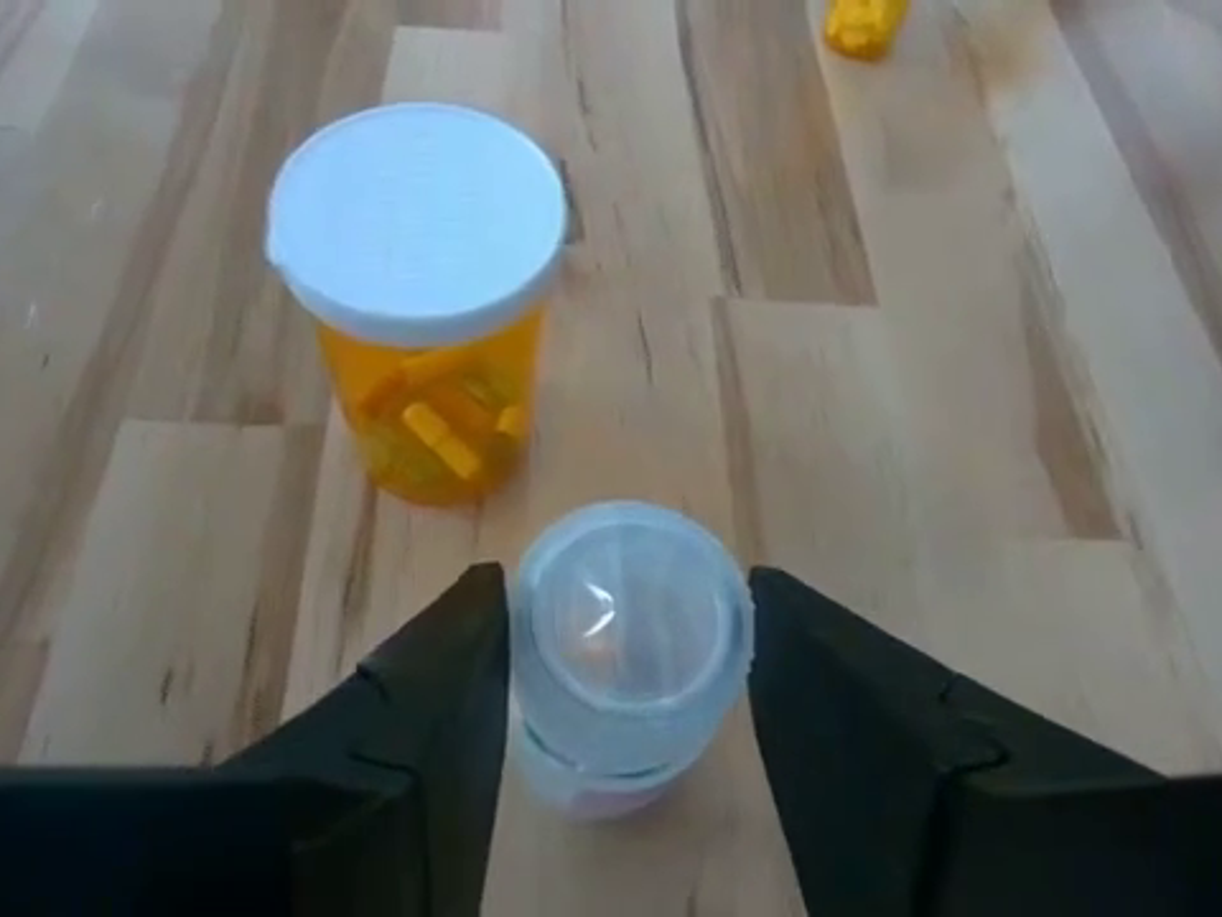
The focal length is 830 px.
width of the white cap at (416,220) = 0.044 m.
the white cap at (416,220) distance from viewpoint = 0.124 m.
